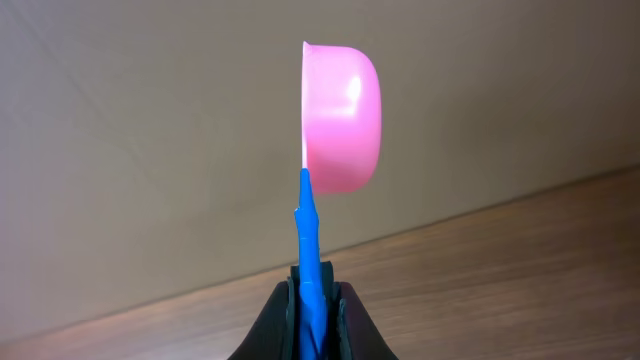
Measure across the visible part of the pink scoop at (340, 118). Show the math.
True size: about 3.4 cm
Edges: (301, 118), (380, 118)
Apparent size = 380 - 301 = 79 px
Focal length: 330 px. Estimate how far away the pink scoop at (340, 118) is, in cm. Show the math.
Depth = focal length * true size / apparent size = 330 * 3.4 / 79 = 14.2 cm
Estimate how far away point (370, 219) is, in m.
0.555
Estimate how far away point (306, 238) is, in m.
0.089
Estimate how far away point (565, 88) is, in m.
0.424
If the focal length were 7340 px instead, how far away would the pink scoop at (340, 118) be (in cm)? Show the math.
Depth = focal length * true size / apparent size = 7340 * 3.4 / 79 = 315.9 cm
